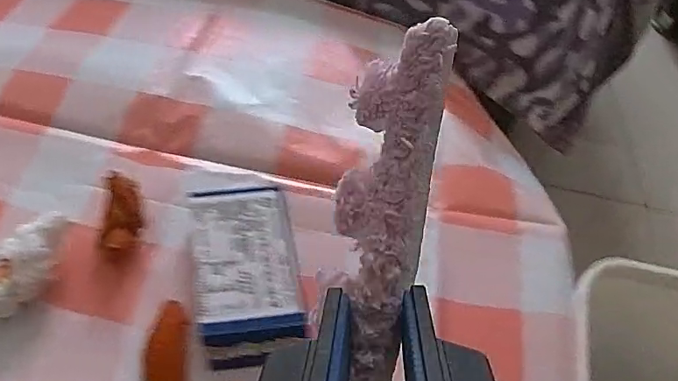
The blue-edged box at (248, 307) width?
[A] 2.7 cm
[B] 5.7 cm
[B]

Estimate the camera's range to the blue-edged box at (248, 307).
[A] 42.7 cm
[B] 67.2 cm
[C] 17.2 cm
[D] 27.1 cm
[D]

